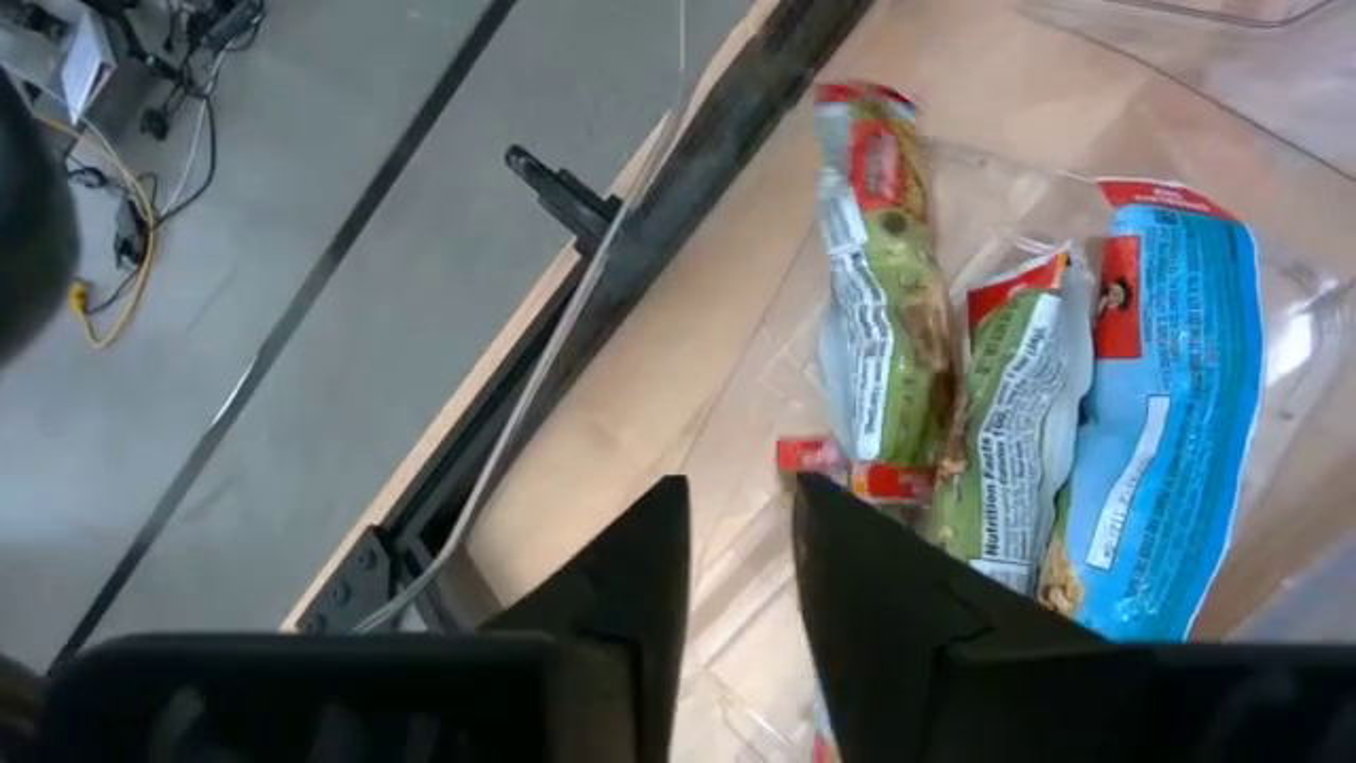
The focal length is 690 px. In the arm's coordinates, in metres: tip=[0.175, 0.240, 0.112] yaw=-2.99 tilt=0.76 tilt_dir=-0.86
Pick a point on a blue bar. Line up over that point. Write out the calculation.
Blue bar: at (1170, 414)
Where the gripper would land: (891, 543)
Offset right in the image ≈ 0.074 m
Offset up in the image ≈ 0.027 m
Image right, in the arm's axes = (cos(yaw), sin(yaw)) = (cos(-2.99), sin(-2.99)) = (-0.989, -0.151)
Image up, in the arm's axes = (-sin(yaw), cos(yaw)) = (0.151, -0.989)
Move = offset right * image right + offset up * image up = 0.074 * (-0.989, -0.151) + 0.027 * (0.151, -0.989) = (-0.069, -0.038) m
Target = tip + move = (0.175, 0.240) + (-0.069, -0.038) = (0.106, 0.202) m
Distance to move = sqrt((-0.069)^2 + (-0.038)^2) = 0.079 m
Lined up already (within 0.02 m)? 0.079 >= 0.02, so no
